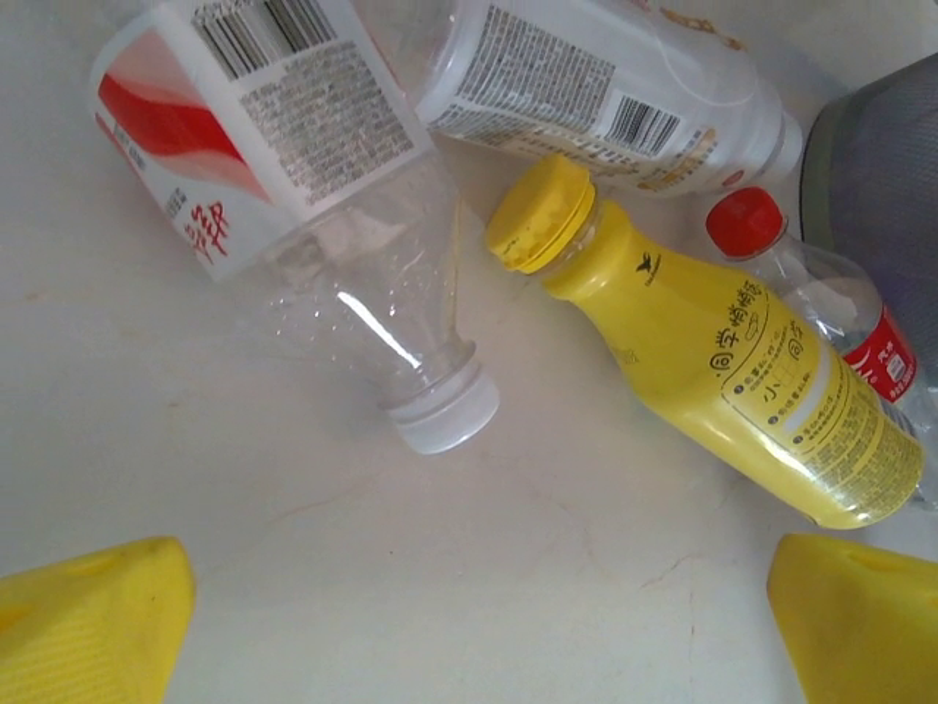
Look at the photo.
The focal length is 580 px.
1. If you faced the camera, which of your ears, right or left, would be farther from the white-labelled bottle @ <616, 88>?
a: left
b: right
b
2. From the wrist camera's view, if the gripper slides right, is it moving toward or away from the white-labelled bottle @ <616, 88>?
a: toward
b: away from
a
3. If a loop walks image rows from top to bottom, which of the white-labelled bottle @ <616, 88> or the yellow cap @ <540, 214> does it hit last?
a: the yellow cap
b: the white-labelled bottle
a
